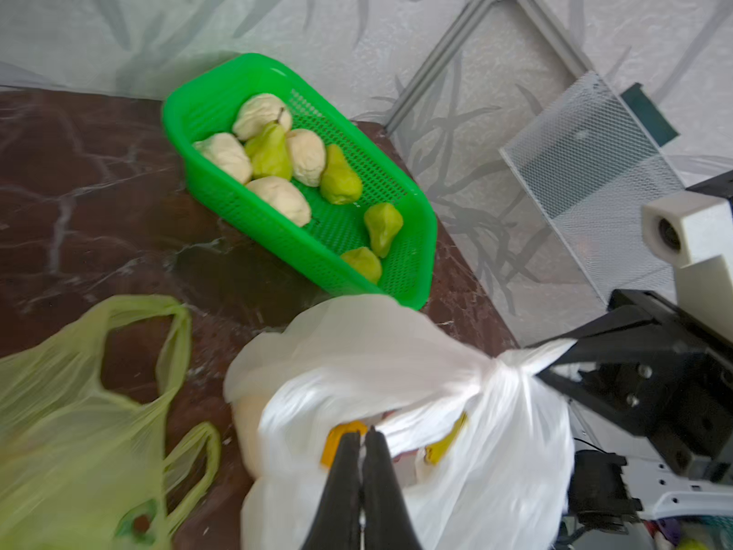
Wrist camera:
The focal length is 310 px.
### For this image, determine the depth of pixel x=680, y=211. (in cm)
15.6 centimeters.

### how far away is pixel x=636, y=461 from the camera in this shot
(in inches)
16.3 inches.

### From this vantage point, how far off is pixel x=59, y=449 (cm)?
18.0 centimeters.

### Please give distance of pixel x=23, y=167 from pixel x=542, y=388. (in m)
0.484 meters.

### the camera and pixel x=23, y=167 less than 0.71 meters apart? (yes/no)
Yes.

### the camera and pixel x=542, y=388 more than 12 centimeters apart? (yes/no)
Yes.

